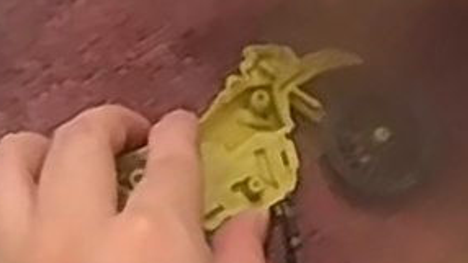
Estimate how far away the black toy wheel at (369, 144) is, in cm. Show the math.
Endpoints: (374, 89), (374, 201)
Physical span ≈ 3.7 cm
Apparent span = 201 - 89 = 112 px
Focal length ≈ 1140 px
Depth = focal length · physical span / apparent span = 1140 · 3.7 / 112 = 37.7 cm
